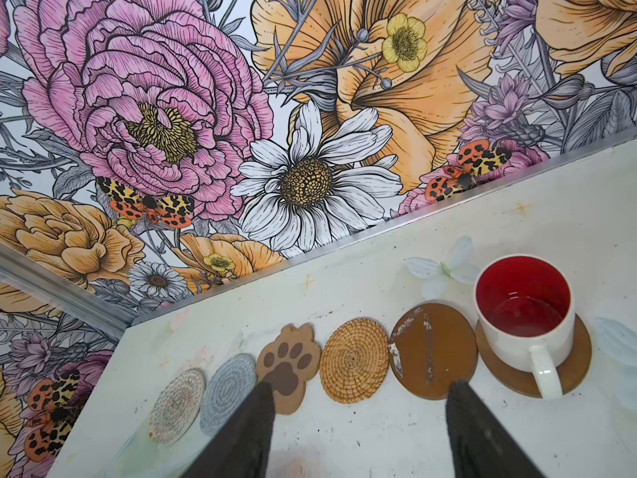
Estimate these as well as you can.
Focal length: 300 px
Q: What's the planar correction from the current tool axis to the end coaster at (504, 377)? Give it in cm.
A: Move the gripper 15.6 centimeters to the right and 18.8 centimeters down.
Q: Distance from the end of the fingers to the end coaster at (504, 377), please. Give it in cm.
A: 28.8 centimeters from the fingertips.
